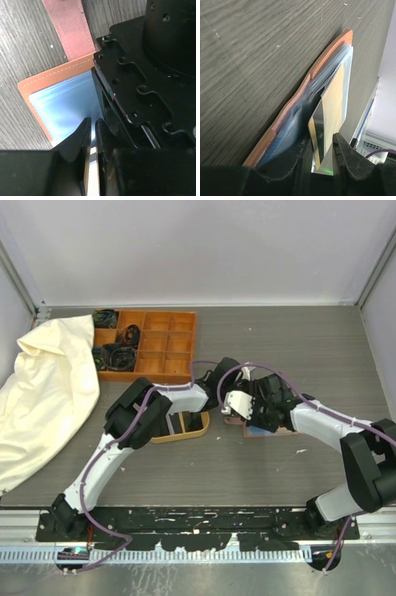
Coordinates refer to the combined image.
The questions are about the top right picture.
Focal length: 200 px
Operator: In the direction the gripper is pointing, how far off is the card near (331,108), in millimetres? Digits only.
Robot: 16
